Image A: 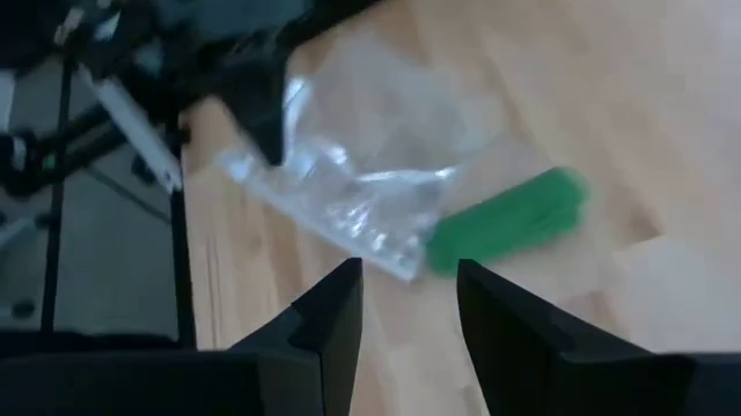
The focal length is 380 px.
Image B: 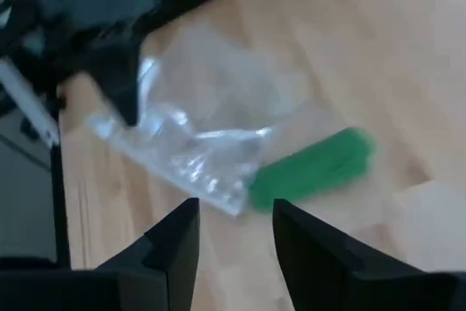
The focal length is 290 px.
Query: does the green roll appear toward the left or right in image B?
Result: right
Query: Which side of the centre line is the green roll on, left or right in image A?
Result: right
